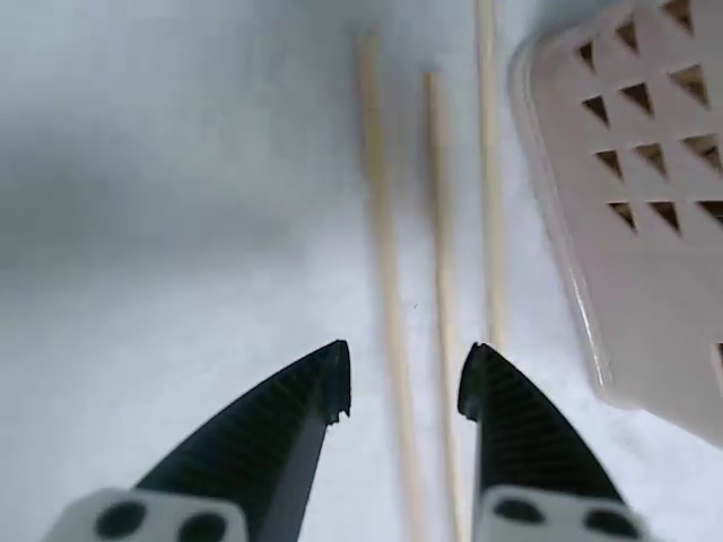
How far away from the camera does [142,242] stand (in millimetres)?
156

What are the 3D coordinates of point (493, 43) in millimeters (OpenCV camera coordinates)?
(42, -79, 177)

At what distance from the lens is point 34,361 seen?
15.2 cm

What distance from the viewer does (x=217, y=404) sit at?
16.7 cm

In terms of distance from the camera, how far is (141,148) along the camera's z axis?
0.153 meters

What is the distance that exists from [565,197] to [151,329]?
0.471 feet

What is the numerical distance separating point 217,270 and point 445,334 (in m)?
0.082

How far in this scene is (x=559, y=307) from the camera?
0.194 metres

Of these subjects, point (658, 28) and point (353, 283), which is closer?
point (658, 28)

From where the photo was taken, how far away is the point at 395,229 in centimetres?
17.5

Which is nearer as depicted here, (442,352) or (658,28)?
(658,28)

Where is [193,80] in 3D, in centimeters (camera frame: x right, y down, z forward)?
(-5.4, -5.8, 15.5)

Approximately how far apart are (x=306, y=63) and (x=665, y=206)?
11.4cm

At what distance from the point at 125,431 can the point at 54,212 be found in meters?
0.070

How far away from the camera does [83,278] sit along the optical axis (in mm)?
153

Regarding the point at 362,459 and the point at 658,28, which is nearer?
the point at 658,28

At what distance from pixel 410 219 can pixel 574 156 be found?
0.186ft

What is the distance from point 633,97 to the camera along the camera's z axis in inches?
5.37

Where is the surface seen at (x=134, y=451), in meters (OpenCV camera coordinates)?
(-0.076, 0.057, 0.163)

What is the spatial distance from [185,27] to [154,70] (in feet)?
0.053

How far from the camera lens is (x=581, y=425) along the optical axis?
0.663 feet
